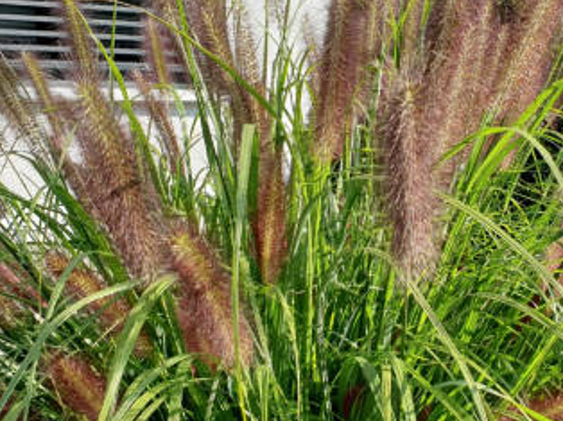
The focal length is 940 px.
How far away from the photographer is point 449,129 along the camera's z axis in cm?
117

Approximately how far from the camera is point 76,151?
2034 millimetres

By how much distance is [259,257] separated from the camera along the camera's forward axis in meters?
1.22

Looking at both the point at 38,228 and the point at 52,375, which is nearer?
the point at 52,375

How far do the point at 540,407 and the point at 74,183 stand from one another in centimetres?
79

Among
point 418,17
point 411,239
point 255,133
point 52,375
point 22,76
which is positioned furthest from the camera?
point 22,76

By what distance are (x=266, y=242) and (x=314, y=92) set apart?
0.40m

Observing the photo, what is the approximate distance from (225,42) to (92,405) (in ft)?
2.04

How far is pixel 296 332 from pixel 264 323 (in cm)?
5

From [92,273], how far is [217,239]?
0.20m

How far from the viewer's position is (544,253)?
1.56 m

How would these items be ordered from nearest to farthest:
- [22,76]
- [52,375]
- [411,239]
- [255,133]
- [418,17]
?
[411,239] → [52,375] → [255,133] → [418,17] → [22,76]

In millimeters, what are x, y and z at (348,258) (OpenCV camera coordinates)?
(113, 81, 1574)

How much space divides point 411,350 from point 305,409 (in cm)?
19

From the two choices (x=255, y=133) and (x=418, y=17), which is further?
(x=418, y=17)

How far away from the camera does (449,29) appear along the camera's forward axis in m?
1.39

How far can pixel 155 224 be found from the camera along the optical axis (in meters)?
1.07

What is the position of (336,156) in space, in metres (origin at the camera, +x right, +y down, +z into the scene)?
(0.09, -0.09, 1.62)

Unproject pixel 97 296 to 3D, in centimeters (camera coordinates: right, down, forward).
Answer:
(-21, 10, 107)

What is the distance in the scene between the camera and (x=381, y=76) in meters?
1.48

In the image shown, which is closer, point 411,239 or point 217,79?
point 411,239

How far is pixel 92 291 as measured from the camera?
123cm

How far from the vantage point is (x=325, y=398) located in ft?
4.46
